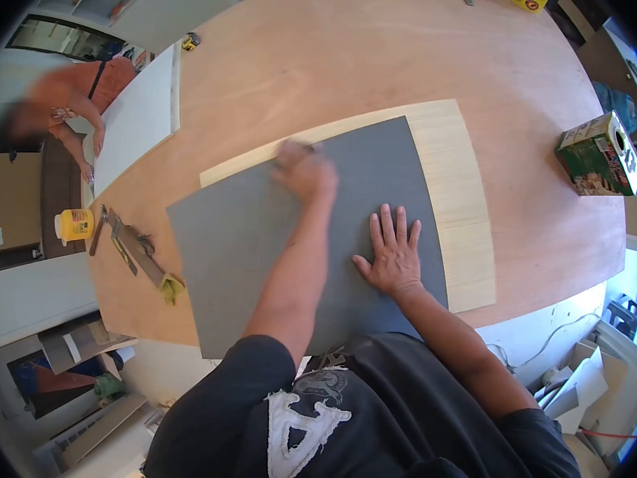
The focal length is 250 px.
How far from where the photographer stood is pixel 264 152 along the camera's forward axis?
0.54 metres

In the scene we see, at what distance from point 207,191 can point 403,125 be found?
0.51 metres

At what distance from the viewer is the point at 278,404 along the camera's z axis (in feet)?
0.59

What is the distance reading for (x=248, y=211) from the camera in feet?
1.85

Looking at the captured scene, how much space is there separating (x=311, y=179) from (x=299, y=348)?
0.32 metres

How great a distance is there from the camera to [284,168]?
1.708 ft

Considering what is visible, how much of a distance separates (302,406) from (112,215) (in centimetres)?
108.6

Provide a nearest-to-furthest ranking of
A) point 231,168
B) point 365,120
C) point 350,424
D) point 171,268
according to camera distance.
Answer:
point 350,424 → point 365,120 → point 231,168 → point 171,268

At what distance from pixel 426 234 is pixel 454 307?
0.586 ft

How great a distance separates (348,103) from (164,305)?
0.85 m

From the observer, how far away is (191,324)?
0.70m

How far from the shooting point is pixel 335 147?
488 millimetres

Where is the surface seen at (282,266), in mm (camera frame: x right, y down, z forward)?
(-56, 42, 377)

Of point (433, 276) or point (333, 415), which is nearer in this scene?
point (333, 415)

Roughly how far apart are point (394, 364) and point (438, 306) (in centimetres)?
15.9

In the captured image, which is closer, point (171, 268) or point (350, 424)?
point (350, 424)

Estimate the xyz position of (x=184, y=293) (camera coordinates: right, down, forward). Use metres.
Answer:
(-0.433, 0.176, 0.694)

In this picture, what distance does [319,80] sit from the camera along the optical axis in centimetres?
51.4

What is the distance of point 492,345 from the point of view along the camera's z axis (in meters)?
1.16

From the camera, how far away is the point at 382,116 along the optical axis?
0.46m

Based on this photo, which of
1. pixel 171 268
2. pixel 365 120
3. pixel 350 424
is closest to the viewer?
pixel 350 424

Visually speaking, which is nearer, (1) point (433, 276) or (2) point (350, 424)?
(2) point (350, 424)

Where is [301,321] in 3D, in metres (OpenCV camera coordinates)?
(-0.023, 0.117, 0.332)
